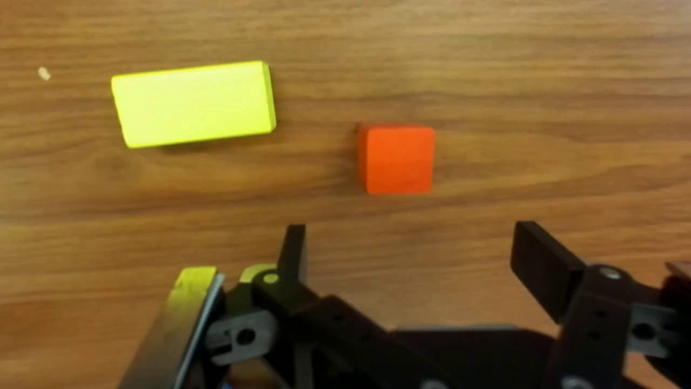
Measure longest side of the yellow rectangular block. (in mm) 62 millimetres
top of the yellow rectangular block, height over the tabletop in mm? 34 millimetres
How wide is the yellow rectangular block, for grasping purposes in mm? 29 millimetres
